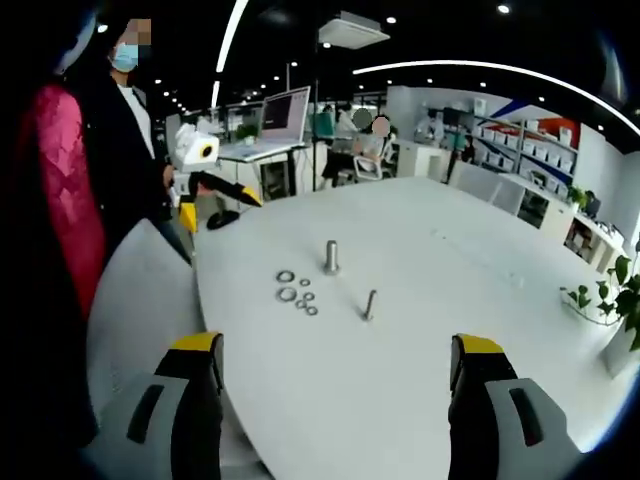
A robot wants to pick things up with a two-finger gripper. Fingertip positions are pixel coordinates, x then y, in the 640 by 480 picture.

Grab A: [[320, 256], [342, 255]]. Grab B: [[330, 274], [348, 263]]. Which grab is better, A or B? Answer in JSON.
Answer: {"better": "A", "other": "misses"}

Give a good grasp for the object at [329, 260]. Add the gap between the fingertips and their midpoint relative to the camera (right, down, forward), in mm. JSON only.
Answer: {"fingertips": [[319, 252], [344, 260]], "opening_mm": 53, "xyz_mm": [4, 22, 390]}

